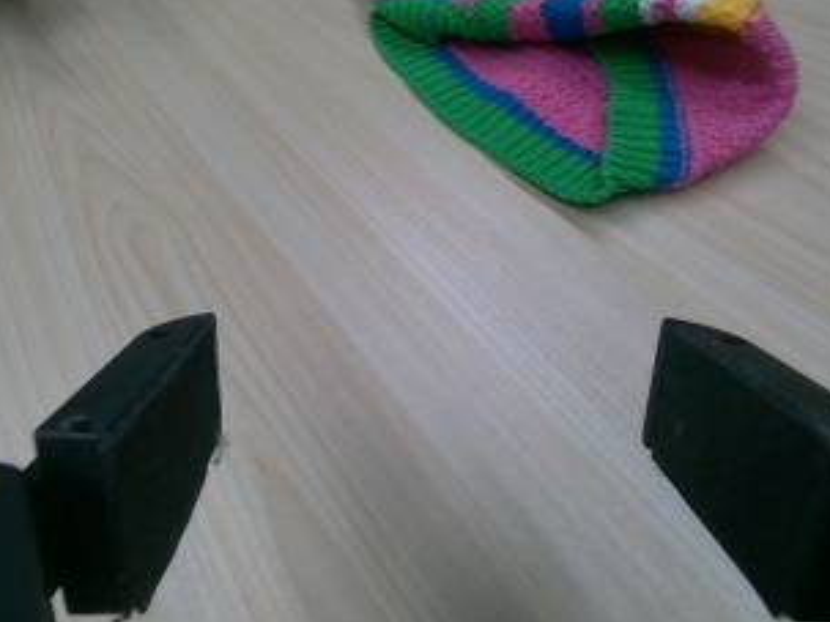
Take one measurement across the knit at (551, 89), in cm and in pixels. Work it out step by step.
Actual size: about 12.3 cm
Endpoints: (415, 89), (795, 89)
Size in pixels = 795 - 415 = 380 px
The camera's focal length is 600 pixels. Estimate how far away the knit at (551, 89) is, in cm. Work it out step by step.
Distance = focal length * actual size / size in pixels = 600 * 12.3 / 380 = 19.4 cm
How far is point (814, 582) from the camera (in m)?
0.066
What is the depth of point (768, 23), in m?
0.176
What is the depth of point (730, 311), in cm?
15.9
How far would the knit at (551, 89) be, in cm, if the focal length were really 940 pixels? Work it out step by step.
Distance = focal length * actual size / size in pixels = 940 * 12.3 / 380 = 30.4 cm
